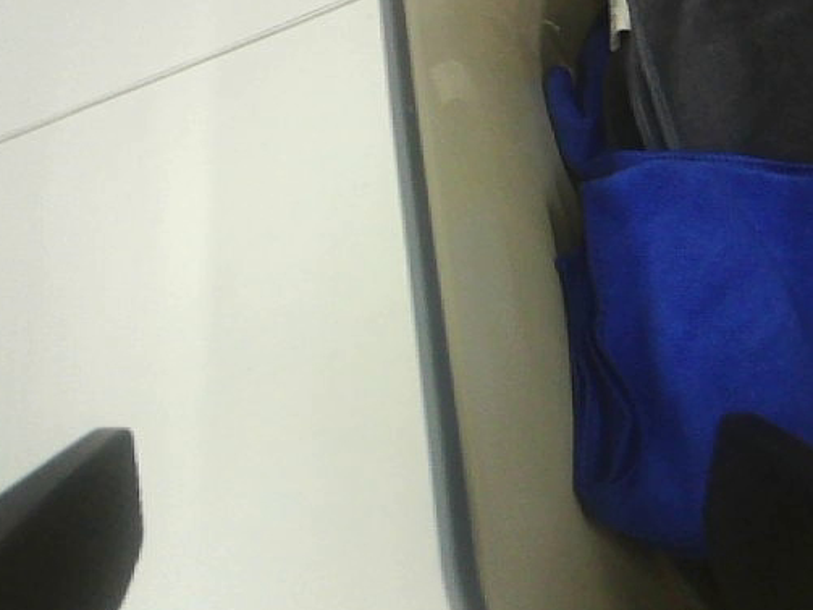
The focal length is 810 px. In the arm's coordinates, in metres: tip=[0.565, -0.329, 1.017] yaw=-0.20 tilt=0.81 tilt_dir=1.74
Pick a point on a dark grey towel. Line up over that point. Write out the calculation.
Dark grey towel: pixel (737, 39)
Going straight down, the gripper lands at: (580, 541)
Offset right in the picture ≈ 0.074 m
Offset up in the picture ≈ 0.197 m
Picture right, in the arm's axes = (cos(yaw), sin(yaw)) = (cos(-0.20), sin(-0.20)) = (0.980, -0.199)
Picture up, in the arm's axes = (-sin(yaw), cos(yaw)) = (0.199, 0.980)
Move = offset right × picture right + offset up × picture up = 0.074 × (0.980, -0.199) + 0.197 × (0.199, 0.980) = (0.112, 0.178) m
Goal = tip + move = (0.565, -0.329) + (0.112, 0.178) = (0.677, -0.151) m
Distance to move = √(0.112² + 0.178²) = 0.210 m
Lined up already (within 0.02 m)? 0.210 ≥ 0.02, so no
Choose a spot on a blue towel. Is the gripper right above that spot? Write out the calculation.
Blue towel: pixel (737, 314)
Going straight down, the gripper lands at: (580, 541)
Offset right in the picture ≈ 0.058 m
Offset up in the picture ≈ 0.077 m
Picture right, in the arm's axes = (cos(yaw), sin(yaw)) = (cos(-0.20), sin(-0.20)) = (0.980, -0.199)
Picture up, in the arm's axes = (-sin(yaw), cos(yaw)) = (0.199, 0.980)
Move = offset right × picture right + offset up × picture up = 0.058 × (0.980, -0.199) + 0.077 × (0.199, 0.980) = (0.072, 0.064) m
Goal = tip + move = (0.565, -0.329) + (0.072, 0.064) = (0.637, -0.265) m
Distance to move = √(0.072² + 0.064²) = 0.096 m
Lined up (within 0.02 m)? 0.096 ≥ 0.02, so no
